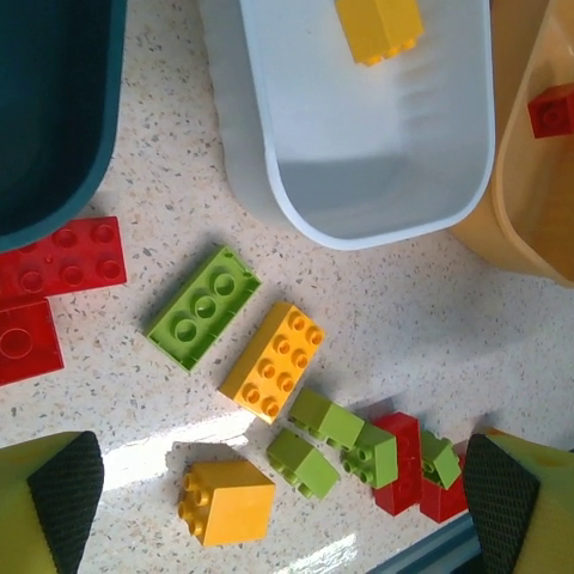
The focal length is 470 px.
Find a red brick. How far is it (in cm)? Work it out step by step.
Location: (560, 108)
Opposite edges: (556, 86), (566, 135)
Size in the image = √((566 - 556)² + (135 - 86)²) = 50 px
Physical size ≈ 4.3 cm
Distance = focal length · physical size / size in the image = 470 · 4.3 / 50 = 40.4 cm
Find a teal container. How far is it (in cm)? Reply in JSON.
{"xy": [1, 120], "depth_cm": 19.8}
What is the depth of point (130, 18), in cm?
22.5
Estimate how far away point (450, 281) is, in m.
0.369
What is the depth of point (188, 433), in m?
0.262
